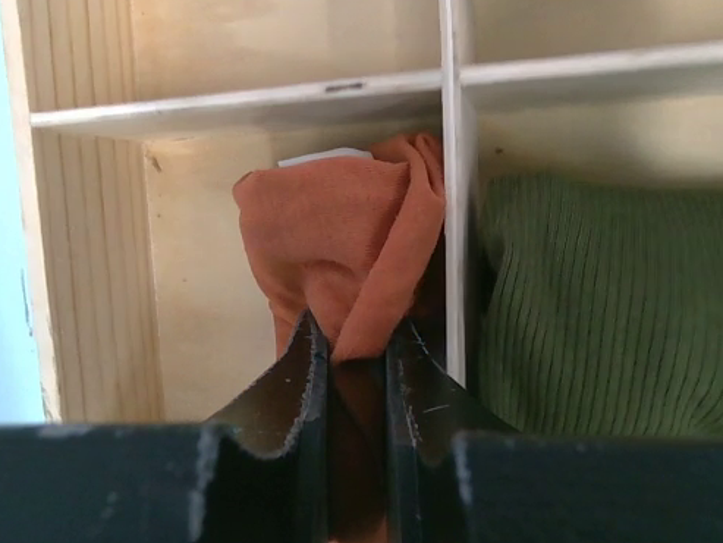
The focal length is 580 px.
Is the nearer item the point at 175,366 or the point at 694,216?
the point at 694,216

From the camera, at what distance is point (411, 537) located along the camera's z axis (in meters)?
0.061

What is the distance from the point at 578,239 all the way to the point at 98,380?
13.8cm

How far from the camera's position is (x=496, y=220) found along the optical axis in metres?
0.116

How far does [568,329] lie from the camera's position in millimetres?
109

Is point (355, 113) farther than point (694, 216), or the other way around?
point (355, 113)

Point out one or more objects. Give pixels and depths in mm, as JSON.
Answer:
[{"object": "green ribbed cloth", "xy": [624, 305], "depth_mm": 105}, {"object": "rust-orange cloth underwear", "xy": [346, 238], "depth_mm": 124}]

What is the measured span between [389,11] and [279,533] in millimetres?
147

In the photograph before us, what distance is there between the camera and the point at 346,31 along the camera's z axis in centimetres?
16.7

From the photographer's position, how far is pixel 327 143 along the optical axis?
0.170 m

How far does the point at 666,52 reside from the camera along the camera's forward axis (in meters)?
0.107

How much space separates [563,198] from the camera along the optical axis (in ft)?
0.375

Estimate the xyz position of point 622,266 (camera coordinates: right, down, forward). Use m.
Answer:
(0.049, -0.001, 0.107)

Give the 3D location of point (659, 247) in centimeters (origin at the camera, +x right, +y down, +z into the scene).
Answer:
(5.7, -0.5, 10.8)

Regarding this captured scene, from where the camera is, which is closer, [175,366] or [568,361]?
[568,361]

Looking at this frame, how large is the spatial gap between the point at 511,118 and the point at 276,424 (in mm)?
111

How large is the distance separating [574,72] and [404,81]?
34 mm

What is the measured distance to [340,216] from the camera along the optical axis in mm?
124
